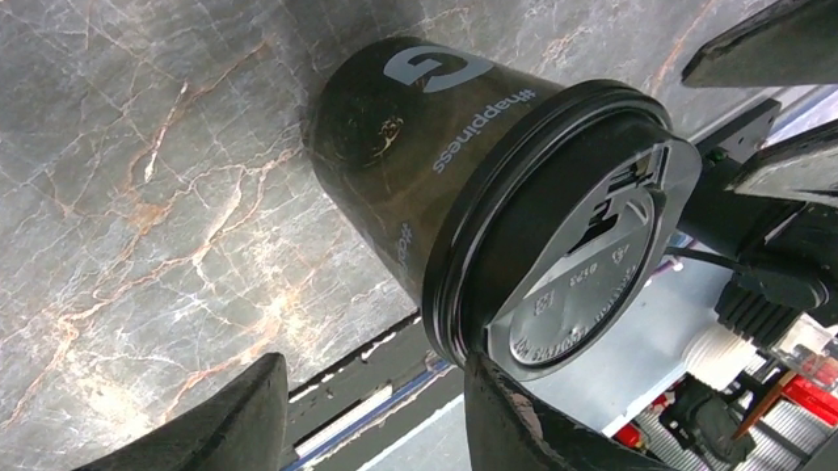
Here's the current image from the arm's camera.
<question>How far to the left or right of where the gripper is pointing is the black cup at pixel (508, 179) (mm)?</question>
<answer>It comes to 32 mm right.</answer>
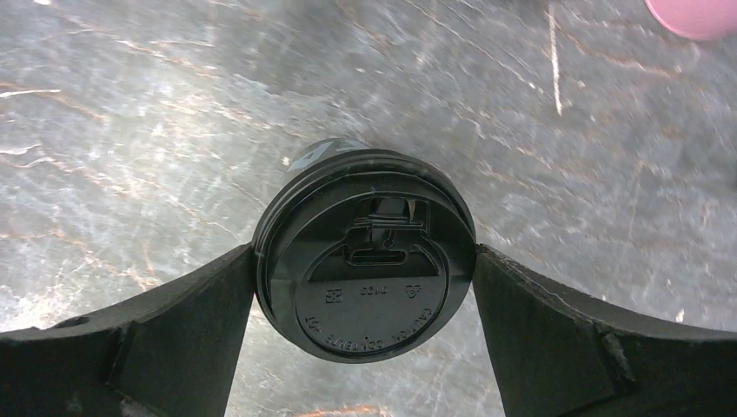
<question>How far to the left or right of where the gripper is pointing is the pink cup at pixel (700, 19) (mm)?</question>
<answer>It comes to 211 mm right.</answer>
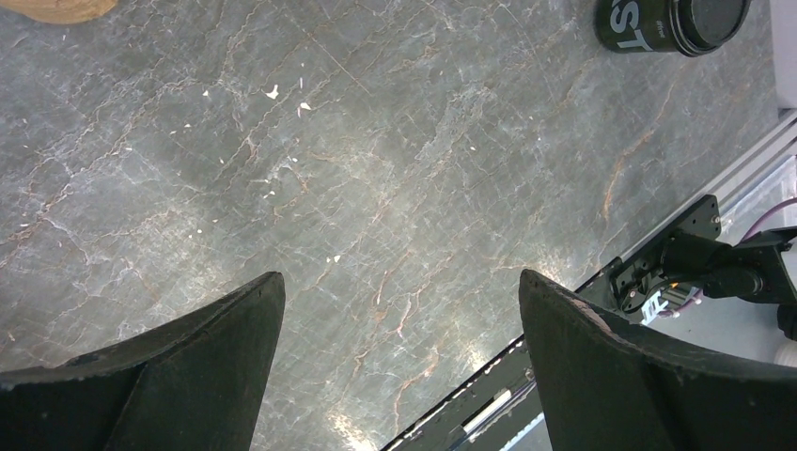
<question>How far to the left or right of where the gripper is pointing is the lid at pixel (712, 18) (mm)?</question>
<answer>It comes to 255 mm right.</answer>
